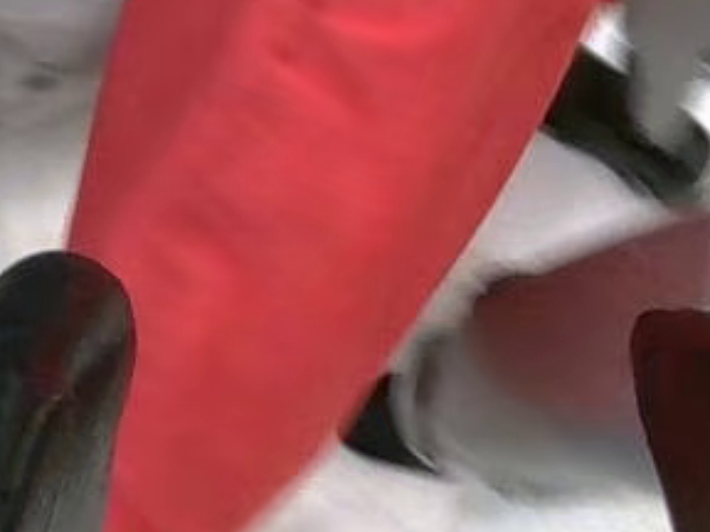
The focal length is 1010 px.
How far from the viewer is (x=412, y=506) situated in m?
0.72

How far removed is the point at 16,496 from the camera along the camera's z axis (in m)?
0.06

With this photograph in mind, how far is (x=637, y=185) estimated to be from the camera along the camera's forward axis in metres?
0.75

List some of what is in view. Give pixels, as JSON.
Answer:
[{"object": "pillow", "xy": [371, 57]}]

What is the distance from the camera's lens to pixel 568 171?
0.76 metres

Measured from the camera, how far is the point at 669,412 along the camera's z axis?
0.10 meters

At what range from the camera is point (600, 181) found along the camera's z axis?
76.1cm
